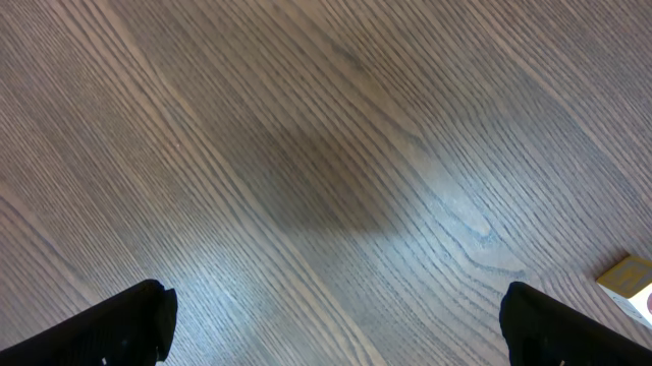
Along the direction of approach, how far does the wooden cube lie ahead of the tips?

Ignoring sideways offset, the wooden cube is ahead of the fingertips along the approach axis by 9.0 cm.

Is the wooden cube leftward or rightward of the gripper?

To line up with the wooden cube, the gripper must shift right.

